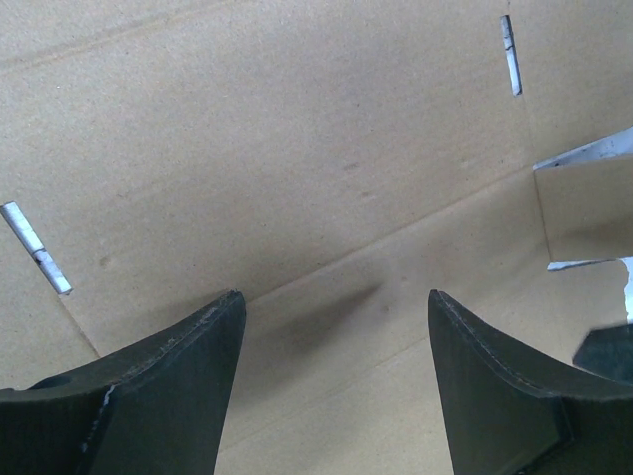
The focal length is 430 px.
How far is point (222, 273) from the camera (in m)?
0.15
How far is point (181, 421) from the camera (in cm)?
9.5
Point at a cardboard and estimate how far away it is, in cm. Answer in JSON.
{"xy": [590, 195], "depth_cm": 18.1}
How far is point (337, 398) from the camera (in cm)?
17.6
